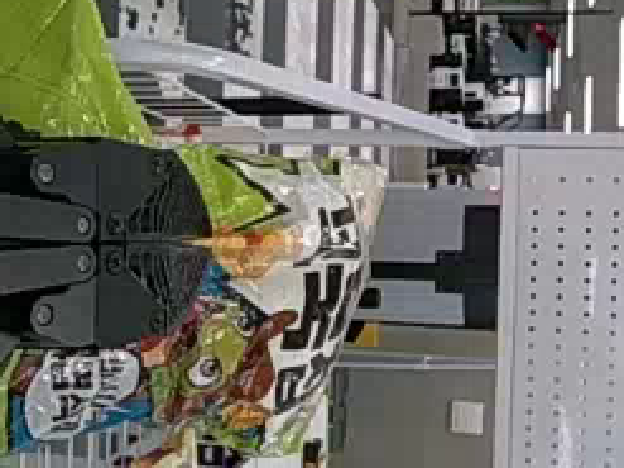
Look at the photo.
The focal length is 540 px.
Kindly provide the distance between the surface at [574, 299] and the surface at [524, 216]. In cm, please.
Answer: 9.1 centimeters.
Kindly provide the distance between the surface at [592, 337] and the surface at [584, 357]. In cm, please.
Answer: 2.0 centimeters.
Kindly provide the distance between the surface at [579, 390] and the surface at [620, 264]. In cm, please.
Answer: 12.5 centimeters.
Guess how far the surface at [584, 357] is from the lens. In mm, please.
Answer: 461 millimeters.
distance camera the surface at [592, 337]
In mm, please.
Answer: 458 millimeters.
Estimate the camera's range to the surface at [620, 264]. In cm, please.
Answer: 44.7 centimeters.
